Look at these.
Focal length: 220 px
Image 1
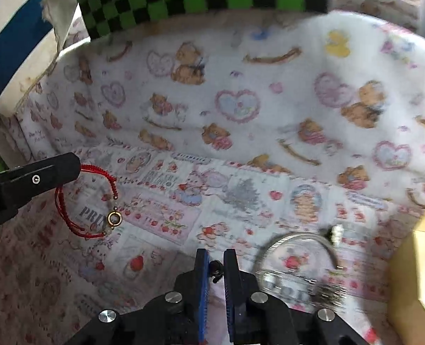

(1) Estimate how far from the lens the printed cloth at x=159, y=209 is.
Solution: 177 mm
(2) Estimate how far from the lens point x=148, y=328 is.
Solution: 57 mm
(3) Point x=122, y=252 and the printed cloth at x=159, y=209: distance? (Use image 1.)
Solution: 48 mm
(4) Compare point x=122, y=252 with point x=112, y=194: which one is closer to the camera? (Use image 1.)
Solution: point x=122, y=252
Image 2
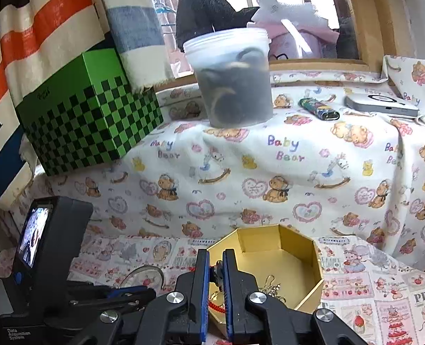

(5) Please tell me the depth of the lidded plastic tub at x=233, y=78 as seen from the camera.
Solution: 203 mm
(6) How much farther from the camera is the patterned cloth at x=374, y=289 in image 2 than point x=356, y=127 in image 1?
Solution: 27 mm
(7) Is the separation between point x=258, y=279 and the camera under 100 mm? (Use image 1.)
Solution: no
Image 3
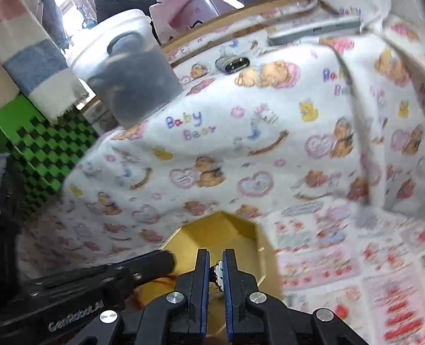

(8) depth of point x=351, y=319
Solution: 103 mm
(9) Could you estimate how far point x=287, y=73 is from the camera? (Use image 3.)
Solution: 143 mm
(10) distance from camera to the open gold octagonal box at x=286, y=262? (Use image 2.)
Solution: 218 mm
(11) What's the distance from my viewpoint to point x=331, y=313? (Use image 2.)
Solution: 57 mm
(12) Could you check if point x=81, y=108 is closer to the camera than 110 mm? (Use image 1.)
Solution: no
